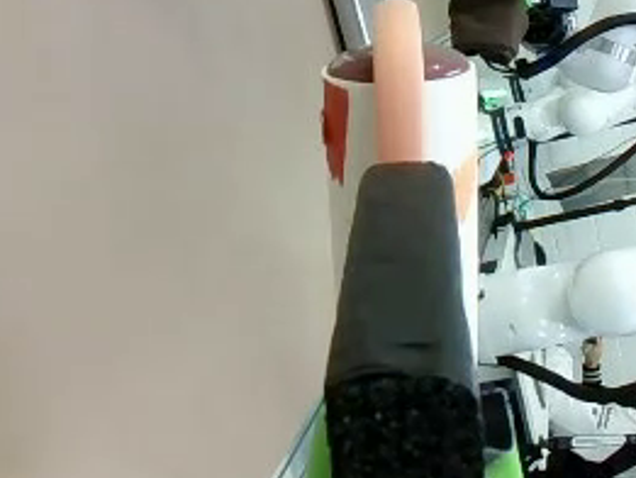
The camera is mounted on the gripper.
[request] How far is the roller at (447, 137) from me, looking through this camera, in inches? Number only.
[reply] 7.6
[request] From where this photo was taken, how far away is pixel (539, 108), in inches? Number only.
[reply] 88.8
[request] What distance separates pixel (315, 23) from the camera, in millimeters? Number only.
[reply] 790
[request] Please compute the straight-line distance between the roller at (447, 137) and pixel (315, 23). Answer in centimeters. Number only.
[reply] 62.3
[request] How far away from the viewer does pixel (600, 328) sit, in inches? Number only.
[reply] 41.8
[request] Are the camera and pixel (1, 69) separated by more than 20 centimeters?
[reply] Yes
